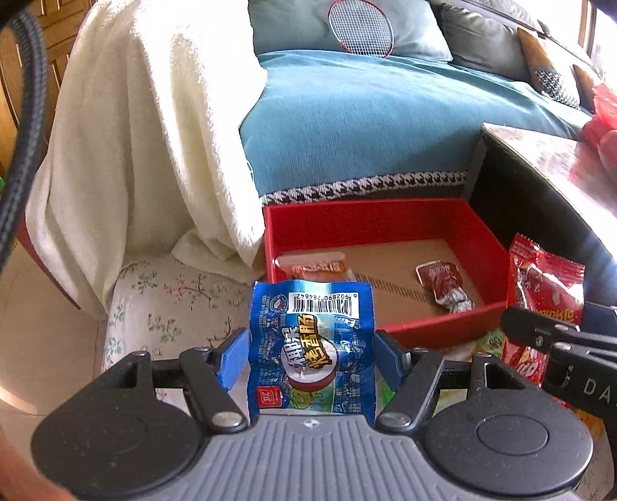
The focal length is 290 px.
Find the distance between the red box located at [385, 227] and the camera.
Options: 0.374 m | 0.568 m
0.374 m

How far is it from the small dark red packet located at [443, 283] over to the red box located at [385, 227]?
Options: 0.158 m | 0.108 m
0.108 m

Give me the depth of the small dark red packet located at [443, 283].
Options: 0.472 m | 0.322 m
0.322 m

Is the gap between the camera and the orange packet located at [320, 268] smaller than 0.6 m?
Options: Yes | No
Yes

please estimate depth for the blue-covered sofa located at [366, 115]
Options: 0.200 m | 0.313 m | 0.491 m
0.313 m

Which is nearer to the camera, would you say: the white blanket located at [135, 135] or the blue snack packet located at [312, 339]?
Options: the blue snack packet | the white blanket
the blue snack packet

Okay, the spot at pixel [326, 216] versus the spot at pixel [127, 172]: which one's closer to the camera?
Options: the spot at pixel [326, 216] | the spot at pixel [127, 172]
the spot at pixel [127, 172]

Is it the spot at pixel [273, 293] or the spot at pixel [285, 32] that's closer to the camera?
Options: the spot at pixel [285, 32] | the spot at pixel [273, 293]
the spot at pixel [273, 293]

